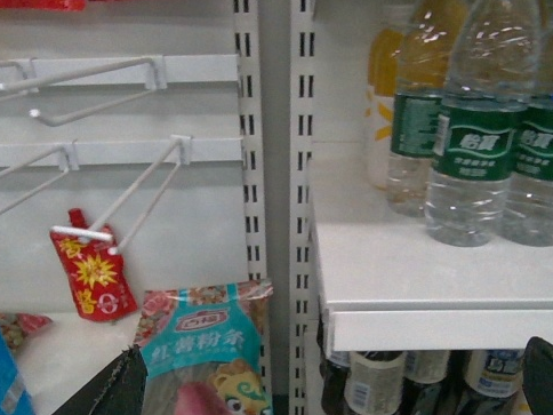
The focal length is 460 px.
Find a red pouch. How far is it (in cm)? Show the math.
Position in the image: (99, 287)
Edges: (69, 280), (122, 261)
Apparent size = √((122 - 69)² + (280 - 261)²) = 56 px
True size ≈ 8.9 cm
Depth = focal length × true size / apparent size = 460 × 8.9 / 56 = 73.1 cm
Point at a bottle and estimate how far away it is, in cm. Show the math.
Position in the image: (488, 87)
Edges: (442, 102), (518, 118)
Apparent size = √((518 - 442)² + (118 - 102)²) = 78 px
True size ≈ 5.8 cm
Depth = focal length × true size / apparent size = 460 × 5.8 / 78 = 34.2 cm
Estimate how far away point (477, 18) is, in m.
0.33
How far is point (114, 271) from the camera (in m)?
0.69
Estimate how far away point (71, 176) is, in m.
0.63
